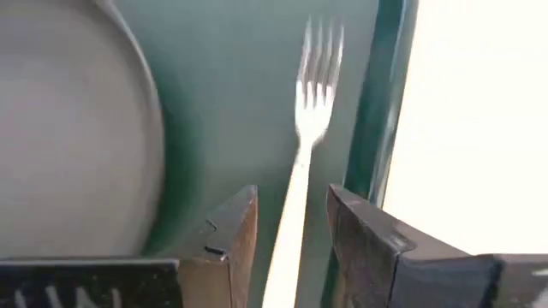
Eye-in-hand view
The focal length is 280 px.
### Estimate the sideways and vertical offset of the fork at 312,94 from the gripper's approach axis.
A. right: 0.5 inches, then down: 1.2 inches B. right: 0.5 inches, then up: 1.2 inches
B

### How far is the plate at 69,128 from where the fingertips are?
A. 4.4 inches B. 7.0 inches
B

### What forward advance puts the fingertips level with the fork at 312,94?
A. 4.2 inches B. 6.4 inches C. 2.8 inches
C

